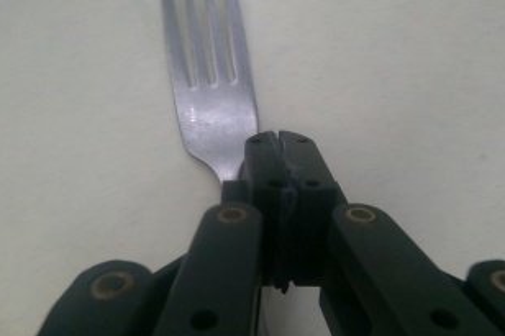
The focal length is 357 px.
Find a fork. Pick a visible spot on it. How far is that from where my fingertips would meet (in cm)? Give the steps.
Where the fingertips would meet: pixel (268, 181), depth: about 10.8 cm
Fork: pixel (212, 90), depth: about 10.5 cm
Ahead = object depth - fingertip depth = 10.5 - 10.8 = -0.3 cm
Right of the fingertips: about -1.7 cm
Down from the fingertips: about -2.7 cm
Distance = sqrt(ahead^2 + right^2 + down^2) = sqrt((-0.3)^2 + (-1.7)^2 + (-2.7)^2) = 3.2 cm
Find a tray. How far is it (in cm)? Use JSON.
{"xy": [437, 98], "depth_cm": 11.3}
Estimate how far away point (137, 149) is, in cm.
10.3
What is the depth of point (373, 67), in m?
0.110
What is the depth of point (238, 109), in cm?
10.6
